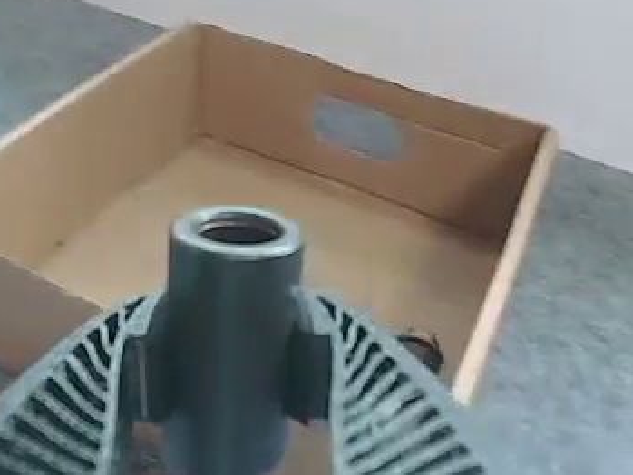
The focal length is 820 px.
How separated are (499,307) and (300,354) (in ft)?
0.526

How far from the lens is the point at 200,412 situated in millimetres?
117

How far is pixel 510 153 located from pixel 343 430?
297mm

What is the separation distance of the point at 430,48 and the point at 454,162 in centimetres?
11.6

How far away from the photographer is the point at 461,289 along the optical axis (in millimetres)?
371

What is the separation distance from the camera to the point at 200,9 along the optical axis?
1.731 feet

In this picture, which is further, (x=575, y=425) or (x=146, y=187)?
(x=146, y=187)

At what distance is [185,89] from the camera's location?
411 millimetres

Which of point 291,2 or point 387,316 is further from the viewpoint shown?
point 291,2

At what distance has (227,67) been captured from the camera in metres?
0.414

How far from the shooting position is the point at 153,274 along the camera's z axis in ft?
1.159

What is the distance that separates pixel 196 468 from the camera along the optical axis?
0.394 ft

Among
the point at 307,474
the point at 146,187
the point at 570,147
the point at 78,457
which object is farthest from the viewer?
the point at 570,147

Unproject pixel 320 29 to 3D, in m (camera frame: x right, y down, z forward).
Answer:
(0.002, -0.129, 0.500)

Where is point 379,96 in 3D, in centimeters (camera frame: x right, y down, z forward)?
(3.1, -6.8, 38.9)

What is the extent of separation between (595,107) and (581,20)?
53 mm

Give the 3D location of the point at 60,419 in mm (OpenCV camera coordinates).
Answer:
(-29, 21, 97)

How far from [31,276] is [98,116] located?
10.7 cm

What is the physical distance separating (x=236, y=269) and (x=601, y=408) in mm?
260

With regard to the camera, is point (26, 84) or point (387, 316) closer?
point (387, 316)

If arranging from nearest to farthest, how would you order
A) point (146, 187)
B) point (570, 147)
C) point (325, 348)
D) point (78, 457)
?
1. point (78, 457)
2. point (325, 348)
3. point (146, 187)
4. point (570, 147)

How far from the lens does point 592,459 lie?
1.016 ft

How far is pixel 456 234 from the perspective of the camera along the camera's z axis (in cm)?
40.0
